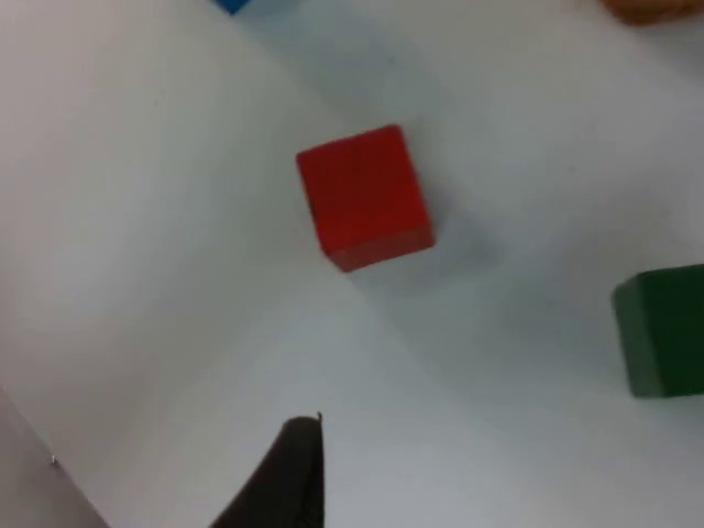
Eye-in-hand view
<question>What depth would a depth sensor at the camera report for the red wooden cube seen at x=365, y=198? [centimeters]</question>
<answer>28.7</answer>
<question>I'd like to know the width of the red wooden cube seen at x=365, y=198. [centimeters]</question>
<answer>4.7</answer>
